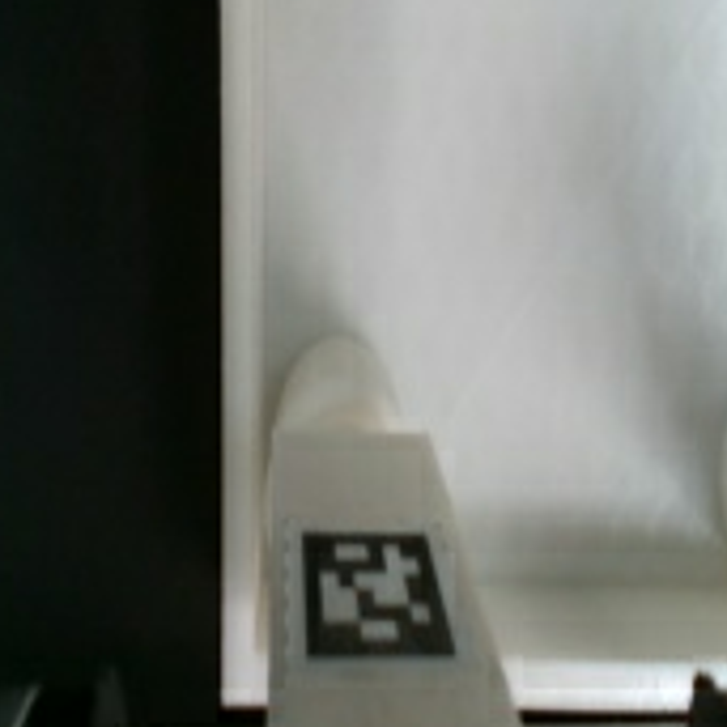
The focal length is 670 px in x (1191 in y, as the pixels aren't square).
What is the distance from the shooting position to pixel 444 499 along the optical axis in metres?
0.113

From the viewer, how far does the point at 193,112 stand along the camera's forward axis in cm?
16.0

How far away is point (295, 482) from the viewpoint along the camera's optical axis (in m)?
0.113

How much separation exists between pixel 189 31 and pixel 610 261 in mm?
107

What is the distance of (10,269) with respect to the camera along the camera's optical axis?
0.161 metres

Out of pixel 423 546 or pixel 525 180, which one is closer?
pixel 423 546

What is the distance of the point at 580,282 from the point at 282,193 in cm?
7.4

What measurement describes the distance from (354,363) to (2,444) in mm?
89

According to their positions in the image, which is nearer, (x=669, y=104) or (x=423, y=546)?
(x=423, y=546)

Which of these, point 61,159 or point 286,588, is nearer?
point 286,588

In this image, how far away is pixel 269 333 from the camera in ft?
0.536

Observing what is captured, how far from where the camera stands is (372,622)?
0.299 feet

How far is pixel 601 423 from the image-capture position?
171mm

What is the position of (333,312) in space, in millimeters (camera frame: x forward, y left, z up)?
(164, 7, 7)

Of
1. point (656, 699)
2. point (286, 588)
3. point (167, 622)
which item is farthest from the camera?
point (167, 622)

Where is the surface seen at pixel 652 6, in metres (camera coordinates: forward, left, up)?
(0.162, -0.069, 0.048)

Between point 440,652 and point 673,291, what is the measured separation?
11.1cm

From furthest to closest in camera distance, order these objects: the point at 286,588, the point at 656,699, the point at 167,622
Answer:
the point at 167,622, the point at 656,699, the point at 286,588

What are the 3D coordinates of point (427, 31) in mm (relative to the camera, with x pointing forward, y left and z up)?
(159, -15, 44)

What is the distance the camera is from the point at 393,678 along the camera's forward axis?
84 millimetres

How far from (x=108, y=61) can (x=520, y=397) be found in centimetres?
10.9

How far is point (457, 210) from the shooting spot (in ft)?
0.537

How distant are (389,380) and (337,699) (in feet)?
0.279
